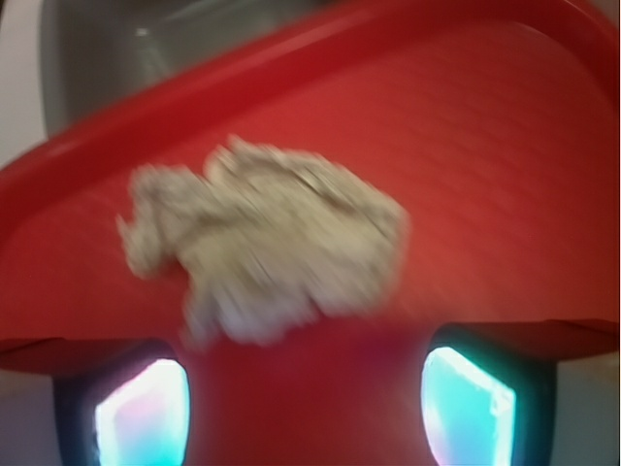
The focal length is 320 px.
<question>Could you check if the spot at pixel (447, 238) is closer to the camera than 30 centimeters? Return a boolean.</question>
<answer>true</answer>
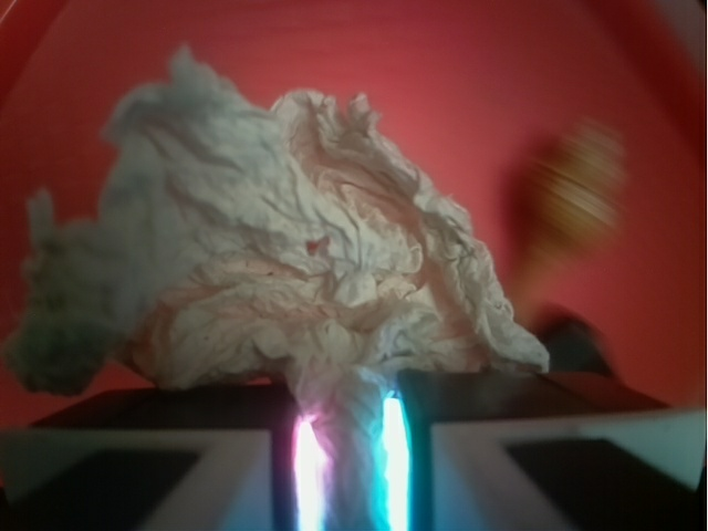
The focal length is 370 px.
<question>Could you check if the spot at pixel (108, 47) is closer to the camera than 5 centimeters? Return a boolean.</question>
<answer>false</answer>
